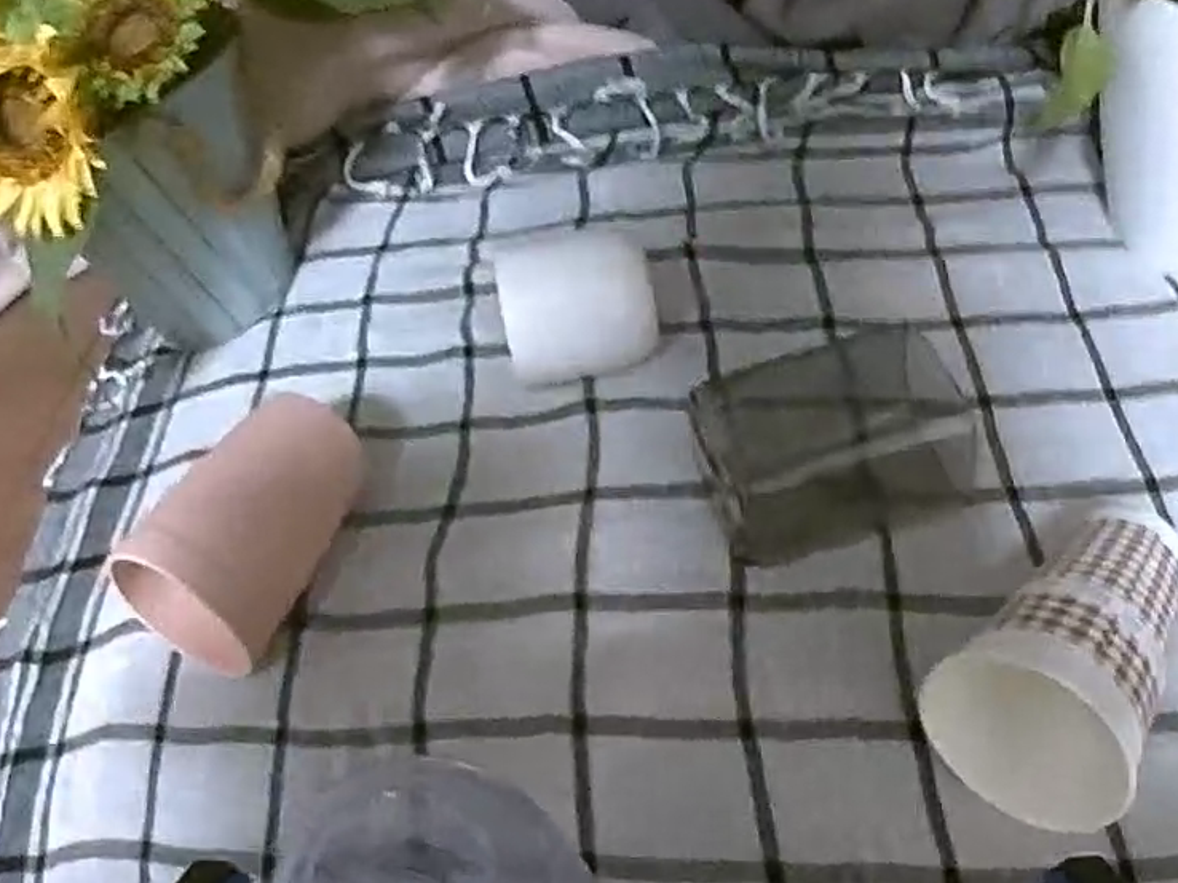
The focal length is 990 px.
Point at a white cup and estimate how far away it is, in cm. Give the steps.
Pixel: (572, 289)
Endpoints: (501, 317), (651, 287)
Size in pixels = √((651 - 501)² + (317 - 287)²) = 153 px
True size ≈ 6.4 cm
Depth = focal length × true size / size in pixels = 990 × 6.4 / 153 = 41.4 cm
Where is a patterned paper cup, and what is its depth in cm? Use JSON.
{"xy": [998, 722], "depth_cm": 29.1}
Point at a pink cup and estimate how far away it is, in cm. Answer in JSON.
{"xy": [227, 550], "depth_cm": 34.0}
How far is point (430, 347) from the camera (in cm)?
47.4
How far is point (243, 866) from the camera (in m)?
0.329
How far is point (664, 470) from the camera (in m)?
0.399
